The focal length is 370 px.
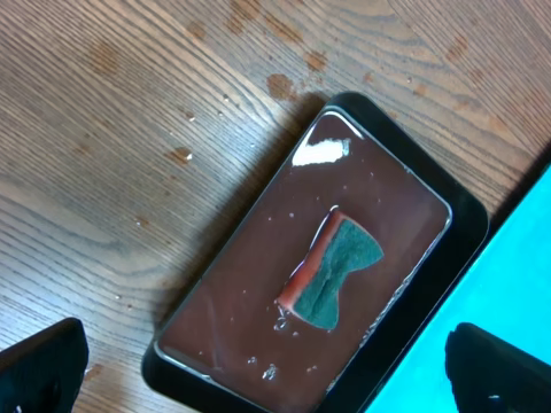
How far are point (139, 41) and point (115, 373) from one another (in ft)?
0.87

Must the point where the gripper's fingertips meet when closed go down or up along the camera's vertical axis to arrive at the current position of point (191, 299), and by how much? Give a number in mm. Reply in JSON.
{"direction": "down", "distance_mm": 44}

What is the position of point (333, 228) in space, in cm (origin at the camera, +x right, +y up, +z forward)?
(4.8, -1.9, 31.0)

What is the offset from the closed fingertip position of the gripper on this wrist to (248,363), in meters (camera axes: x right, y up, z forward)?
(-0.021, -0.106, 0.237)

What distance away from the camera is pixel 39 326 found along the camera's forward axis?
284 mm

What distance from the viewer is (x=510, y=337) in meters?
0.41

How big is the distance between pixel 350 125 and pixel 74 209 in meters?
0.23

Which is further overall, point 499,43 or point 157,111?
point 499,43

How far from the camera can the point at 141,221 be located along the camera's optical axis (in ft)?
0.95

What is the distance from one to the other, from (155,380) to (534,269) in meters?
0.39

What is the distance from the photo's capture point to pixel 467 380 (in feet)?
0.29

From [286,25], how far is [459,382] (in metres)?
0.28

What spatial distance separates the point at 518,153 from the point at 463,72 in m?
0.10

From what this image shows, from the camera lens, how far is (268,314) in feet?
1.08

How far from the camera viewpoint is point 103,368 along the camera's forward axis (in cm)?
30.2

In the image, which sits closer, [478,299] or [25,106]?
[25,106]

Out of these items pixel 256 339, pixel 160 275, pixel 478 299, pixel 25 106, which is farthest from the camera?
pixel 478 299

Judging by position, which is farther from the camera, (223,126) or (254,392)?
(254,392)

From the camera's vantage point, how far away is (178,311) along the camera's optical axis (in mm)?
305

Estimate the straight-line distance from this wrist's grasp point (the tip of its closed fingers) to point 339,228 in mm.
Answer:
219

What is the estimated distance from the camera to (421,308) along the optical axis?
13.21 inches

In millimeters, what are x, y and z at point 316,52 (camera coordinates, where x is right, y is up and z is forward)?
(33, 125, 303)

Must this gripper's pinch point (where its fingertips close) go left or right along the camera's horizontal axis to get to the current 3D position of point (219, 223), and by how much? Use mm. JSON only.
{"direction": "left", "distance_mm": 43}

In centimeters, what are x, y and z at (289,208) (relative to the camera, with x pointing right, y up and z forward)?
(1.2, -0.2, 31.7)

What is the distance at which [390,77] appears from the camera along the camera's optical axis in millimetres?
323

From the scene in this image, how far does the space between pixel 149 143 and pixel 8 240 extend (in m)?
0.12

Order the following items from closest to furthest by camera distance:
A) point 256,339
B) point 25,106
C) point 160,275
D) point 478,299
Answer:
point 25,106 → point 160,275 → point 256,339 → point 478,299
